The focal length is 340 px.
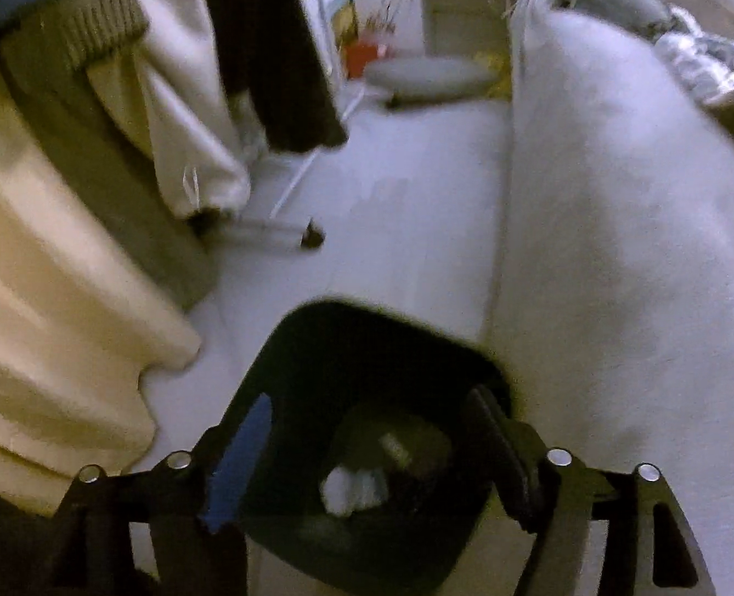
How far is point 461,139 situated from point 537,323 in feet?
2.697

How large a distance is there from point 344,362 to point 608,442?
12.47 inches

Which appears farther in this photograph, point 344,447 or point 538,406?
point 344,447

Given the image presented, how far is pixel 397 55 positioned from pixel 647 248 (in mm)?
1477

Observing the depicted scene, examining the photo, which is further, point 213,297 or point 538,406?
point 213,297

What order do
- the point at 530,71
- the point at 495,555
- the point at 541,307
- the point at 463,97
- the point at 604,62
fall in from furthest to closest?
1. the point at 463,97
2. the point at 530,71
3. the point at 604,62
4. the point at 541,307
5. the point at 495,555

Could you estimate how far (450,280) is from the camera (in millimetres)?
637

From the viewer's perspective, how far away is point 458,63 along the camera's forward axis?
1.015 metres

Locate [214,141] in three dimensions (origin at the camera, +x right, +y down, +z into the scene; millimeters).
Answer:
(-189, -195, 357)

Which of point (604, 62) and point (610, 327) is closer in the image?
point (610, 327)

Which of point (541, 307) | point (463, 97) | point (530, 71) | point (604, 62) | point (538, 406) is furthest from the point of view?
point (463, 97)

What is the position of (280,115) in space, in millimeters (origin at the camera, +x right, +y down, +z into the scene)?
(-116, -245, 395)

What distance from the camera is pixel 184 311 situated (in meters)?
0.674

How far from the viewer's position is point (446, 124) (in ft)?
3.067

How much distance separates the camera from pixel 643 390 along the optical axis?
0.106m

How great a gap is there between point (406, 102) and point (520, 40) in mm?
468

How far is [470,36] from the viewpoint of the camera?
1130 mm

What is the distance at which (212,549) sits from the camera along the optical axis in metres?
0.050

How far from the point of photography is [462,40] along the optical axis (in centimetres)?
116.0

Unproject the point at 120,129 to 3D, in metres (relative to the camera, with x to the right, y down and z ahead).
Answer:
(-0.339, -0.233, 0.328)

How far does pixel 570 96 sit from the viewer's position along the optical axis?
0.294 m

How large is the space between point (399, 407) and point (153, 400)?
505 mm

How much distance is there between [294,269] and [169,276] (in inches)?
10.38
